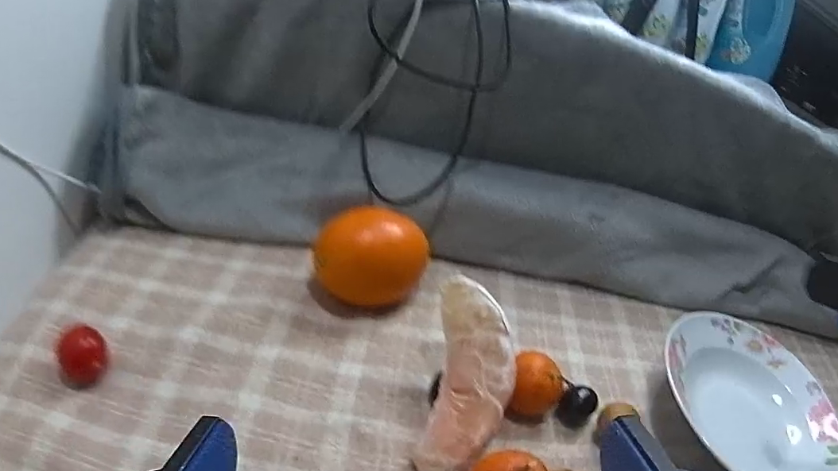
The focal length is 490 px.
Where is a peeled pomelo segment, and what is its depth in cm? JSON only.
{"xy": [479, 375], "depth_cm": 24.9}
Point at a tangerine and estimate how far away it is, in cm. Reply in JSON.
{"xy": [369, 253], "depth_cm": 29.4}
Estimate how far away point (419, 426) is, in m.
0.257
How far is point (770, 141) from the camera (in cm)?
36.5
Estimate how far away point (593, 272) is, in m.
0.389
